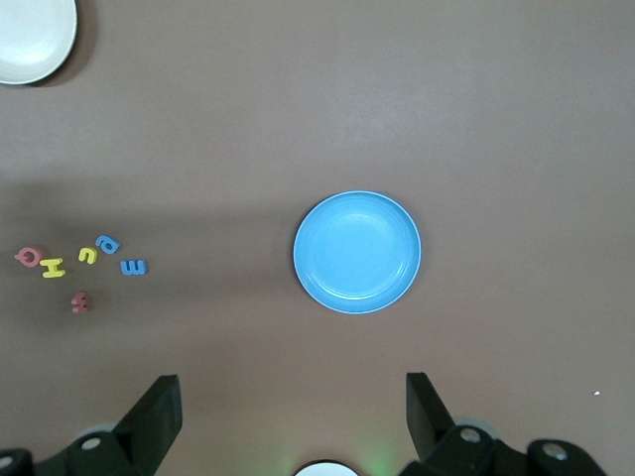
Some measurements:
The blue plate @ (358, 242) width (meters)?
0.197 m

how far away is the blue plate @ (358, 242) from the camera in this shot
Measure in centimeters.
61.1 cm

